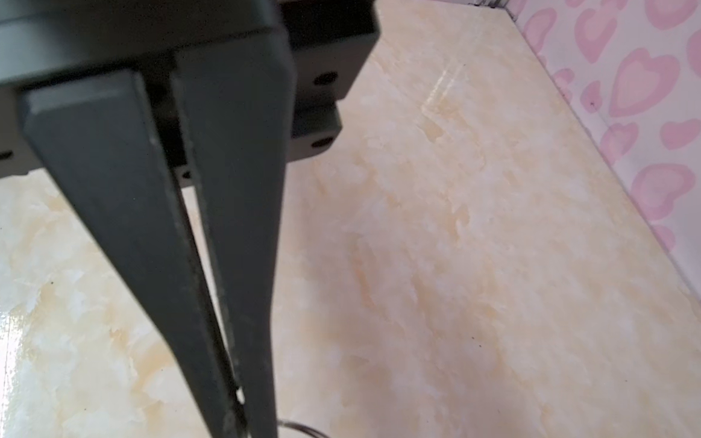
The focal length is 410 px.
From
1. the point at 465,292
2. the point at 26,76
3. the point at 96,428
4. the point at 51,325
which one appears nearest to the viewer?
the point at 26,76

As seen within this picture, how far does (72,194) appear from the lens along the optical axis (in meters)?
0.059

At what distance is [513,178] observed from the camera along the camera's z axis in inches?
19.68

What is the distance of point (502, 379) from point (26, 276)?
37.3 centimetres

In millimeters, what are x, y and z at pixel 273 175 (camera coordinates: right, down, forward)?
(-14, -7, 72)

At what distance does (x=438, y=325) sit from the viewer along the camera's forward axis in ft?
1.157

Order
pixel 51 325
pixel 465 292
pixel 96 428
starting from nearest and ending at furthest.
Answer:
pixel 96 428 → pixel 51 325 → pixel 465 292

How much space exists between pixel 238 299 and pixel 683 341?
1.618 feet

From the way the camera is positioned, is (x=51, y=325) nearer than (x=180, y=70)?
No

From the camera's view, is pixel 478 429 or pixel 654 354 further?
pixel 654 354

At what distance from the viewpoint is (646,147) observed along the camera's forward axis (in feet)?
1.881

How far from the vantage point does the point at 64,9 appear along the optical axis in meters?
0.060

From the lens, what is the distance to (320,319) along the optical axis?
0.316m

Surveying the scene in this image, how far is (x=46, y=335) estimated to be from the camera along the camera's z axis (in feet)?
0.763

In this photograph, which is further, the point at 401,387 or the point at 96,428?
the point at 401,387

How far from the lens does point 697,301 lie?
487 millimetres

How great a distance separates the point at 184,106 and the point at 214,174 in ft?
0.037

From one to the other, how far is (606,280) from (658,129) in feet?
0.690

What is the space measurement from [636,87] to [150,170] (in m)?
0.652

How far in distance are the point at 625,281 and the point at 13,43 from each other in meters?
0.518

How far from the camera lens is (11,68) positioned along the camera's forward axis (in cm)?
5.6

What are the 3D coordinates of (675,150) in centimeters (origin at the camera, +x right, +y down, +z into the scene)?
(34.3, -6.4, 54.7)

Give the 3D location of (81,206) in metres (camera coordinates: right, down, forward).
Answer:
(-0.044, -0.002, 0.059)
